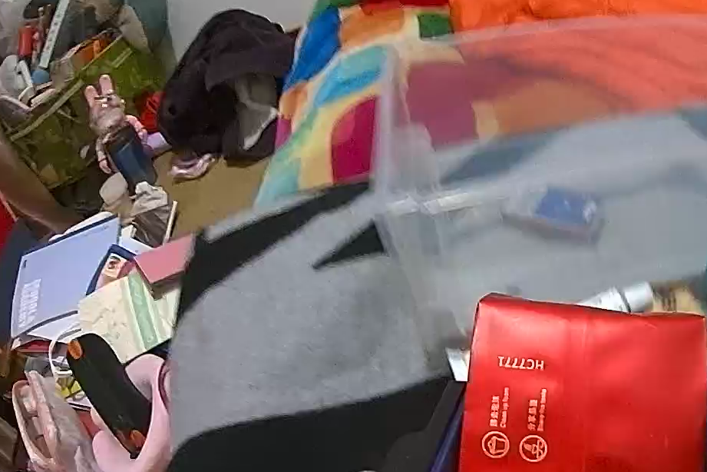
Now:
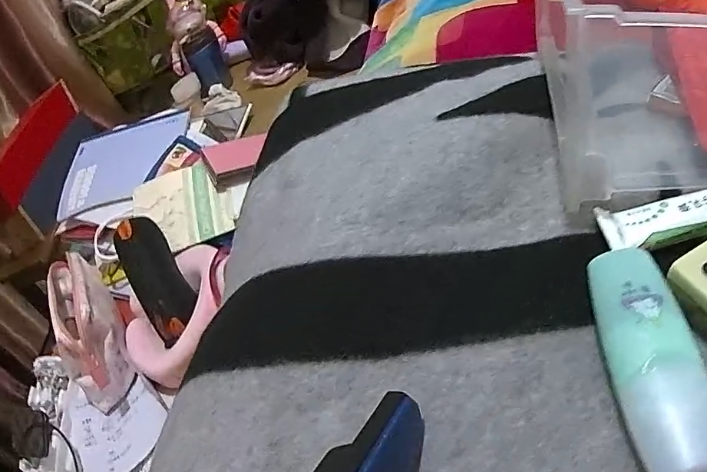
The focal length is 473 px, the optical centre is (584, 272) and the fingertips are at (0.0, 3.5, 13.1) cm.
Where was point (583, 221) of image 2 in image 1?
[439, 362]
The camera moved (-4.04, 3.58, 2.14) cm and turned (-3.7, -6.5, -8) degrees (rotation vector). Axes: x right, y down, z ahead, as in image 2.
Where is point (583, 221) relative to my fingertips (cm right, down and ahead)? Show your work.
In image 1: (439, 362)
Lens distortion: small
With the camera's turn undone = (439, 362) rotated by (3.7, 6.5, 8) degrees = (488, 312)
Parallax in x = 488 − 583 = -95 px
Pixels from centre = 488 − 584 = -96 px
Depth = (focal length × move right − pixels from centre × move ahead) ÷ parallax = (473 × (-4.04) − (-96) × 2.14) ÷ (-95) = (-1910.92 − (-205.44)) ÷ (-95) = -1705.48 ÷ (-95) = 18.0 cm
Right of the camera = (x − centre x) × depth ÷ focal length = (583 − 584) × 18.0 ÷ 473 = 0.0 cm
Down from the camera = (y − centre y) × depth ÷ focal length = (221 − 272) × 18.0 ÷ 473 = -1.9 cm
From the fingertips = (right, down, depth) − fingertips = (0.0, -1.9, 18.0) − (0.0, 3.5, 13.1) = (0.0, -5.4, 4.9) cm
Between the fingers? no
